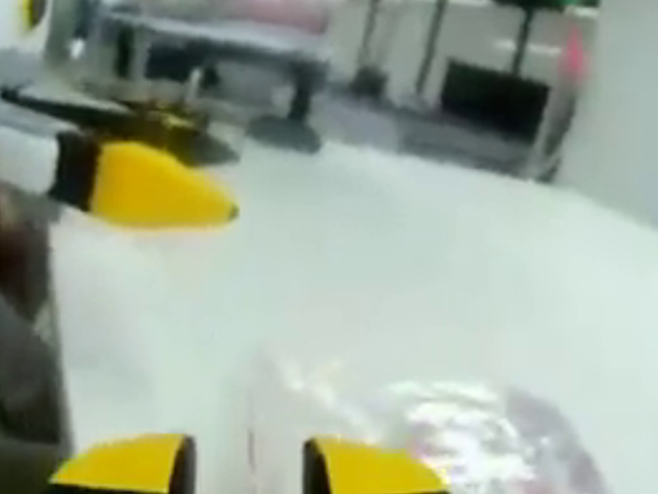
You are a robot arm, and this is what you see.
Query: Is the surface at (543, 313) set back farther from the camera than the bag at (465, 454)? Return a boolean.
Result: true
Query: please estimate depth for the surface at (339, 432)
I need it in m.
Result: 0.177 m
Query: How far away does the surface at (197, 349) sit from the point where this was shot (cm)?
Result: 19.8 cm
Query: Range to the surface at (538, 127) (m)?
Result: 2.963 m
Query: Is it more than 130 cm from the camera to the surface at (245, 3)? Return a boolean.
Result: false
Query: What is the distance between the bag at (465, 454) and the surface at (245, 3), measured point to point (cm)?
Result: 91.5 cm
